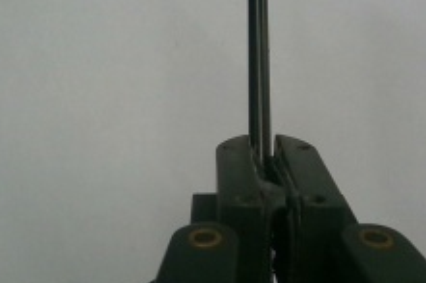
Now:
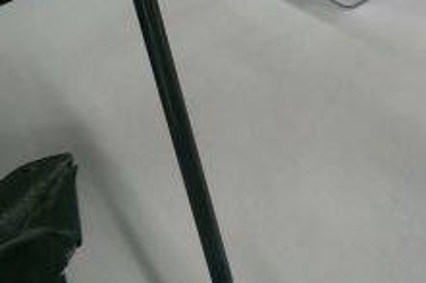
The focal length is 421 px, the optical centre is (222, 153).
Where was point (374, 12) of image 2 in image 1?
out of view
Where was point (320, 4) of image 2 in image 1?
out of view
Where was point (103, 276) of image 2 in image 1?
out of view
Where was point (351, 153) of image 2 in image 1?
out of view
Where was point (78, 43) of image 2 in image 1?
out of view
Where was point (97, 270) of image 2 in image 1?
out of view
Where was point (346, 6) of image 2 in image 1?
out of view
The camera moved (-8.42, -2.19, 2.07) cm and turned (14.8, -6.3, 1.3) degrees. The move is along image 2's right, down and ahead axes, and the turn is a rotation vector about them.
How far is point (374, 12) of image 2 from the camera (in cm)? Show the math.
Match in image 1: out of view, so can't triangulate
Estimated depth ≈ 30.0 cm
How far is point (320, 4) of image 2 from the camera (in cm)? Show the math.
Match in image 1: out of view, so can't triangulate
Estimated depth ≈ 31.9 cm
